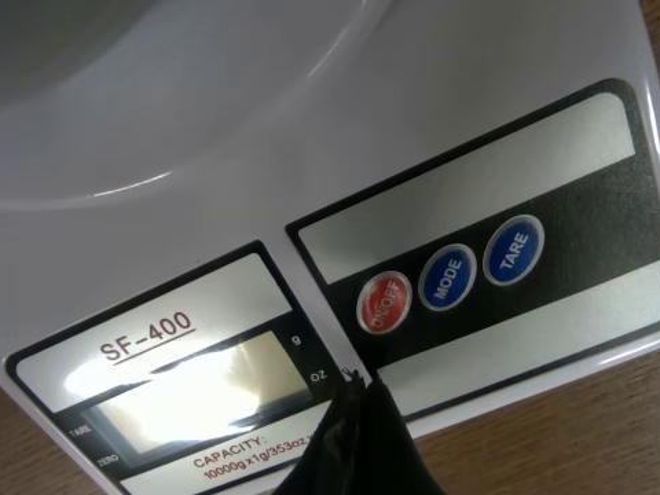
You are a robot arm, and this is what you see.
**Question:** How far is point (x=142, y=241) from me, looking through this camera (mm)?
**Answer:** around 93 mm

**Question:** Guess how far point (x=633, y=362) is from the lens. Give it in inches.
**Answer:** around 4.3 in

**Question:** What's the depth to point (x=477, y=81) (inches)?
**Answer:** around 3.0 in

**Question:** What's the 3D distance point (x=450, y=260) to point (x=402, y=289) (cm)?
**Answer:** around 1.2 cm

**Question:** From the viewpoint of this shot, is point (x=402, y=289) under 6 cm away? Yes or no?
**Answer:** no

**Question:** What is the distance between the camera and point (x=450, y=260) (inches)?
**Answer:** around 3.5 in

